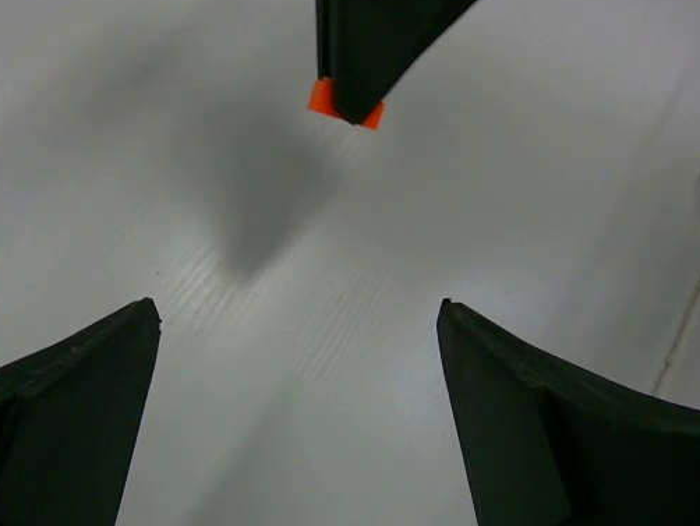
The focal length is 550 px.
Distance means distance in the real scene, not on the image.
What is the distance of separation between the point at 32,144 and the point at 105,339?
25.2 cm

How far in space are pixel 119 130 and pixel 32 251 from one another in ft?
0.289

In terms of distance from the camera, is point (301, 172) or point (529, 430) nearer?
point (529, 430)

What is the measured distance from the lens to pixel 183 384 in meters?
0.311

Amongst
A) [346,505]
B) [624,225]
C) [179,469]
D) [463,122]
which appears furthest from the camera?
[624,225]

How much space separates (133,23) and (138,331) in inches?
11.07

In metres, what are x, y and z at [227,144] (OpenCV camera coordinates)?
(-0.078, -0.076, 0.344)

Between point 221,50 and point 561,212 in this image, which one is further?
point 561,212

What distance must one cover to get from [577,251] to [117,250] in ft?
1.051

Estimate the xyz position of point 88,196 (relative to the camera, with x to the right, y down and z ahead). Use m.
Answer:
(-0.154, -0.040, 0.312)

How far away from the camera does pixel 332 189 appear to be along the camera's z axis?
36.1 centimetres

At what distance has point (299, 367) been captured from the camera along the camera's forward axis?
1.095 ft

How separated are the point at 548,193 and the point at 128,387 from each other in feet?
1.179

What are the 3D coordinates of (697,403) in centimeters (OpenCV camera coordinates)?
(25.6, 10.3, 41.6)

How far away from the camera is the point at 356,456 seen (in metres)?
0.336

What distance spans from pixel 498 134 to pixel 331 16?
26.9 cm

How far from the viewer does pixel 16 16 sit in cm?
31.7

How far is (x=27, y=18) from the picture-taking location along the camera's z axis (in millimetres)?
318

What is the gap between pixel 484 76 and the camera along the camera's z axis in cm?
41.5

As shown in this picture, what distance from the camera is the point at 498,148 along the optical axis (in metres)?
0.407

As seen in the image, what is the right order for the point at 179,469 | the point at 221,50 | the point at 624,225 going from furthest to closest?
the point at 624,225, the point at 221,50, the point at 179,469

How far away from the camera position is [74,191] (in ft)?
1.019

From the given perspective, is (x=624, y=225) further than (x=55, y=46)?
Yes
